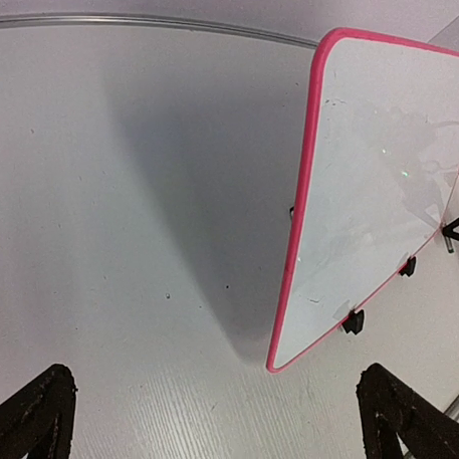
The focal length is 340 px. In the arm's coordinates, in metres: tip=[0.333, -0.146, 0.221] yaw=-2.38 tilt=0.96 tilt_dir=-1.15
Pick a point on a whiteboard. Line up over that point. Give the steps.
Whiteboard: at (392, 107)
Spot straight below the gripper: (115, 366)
Error right in the image ≈ 0.142 m
Error up in the image ≈ 0.172 m
Image right, in the arm's axes = (cos(yaw), sin(yaw)) = (cos(-2.38), sin(-2.38)) = (-0.724, -0.690)
Image up, in the arm's axes = (-sin(yaw), cos(yaw)) = (0.690, -0.724)
Move = error right × image right + error up × image up = 0.142 × (-0.724, -0.690) + 0.172 × (0.690, -0.724) = (0.016, -0.223) m
Goal = tip + move = (0.333, -0.146) + (0.016, -0.223) = (0.349, -0.369) m
Length of the move = √(0.016² + (-0.223)²) = 0.224 m
Lined up before the move (within 0.02 m)? 0.224 ≥ 0.02, so no
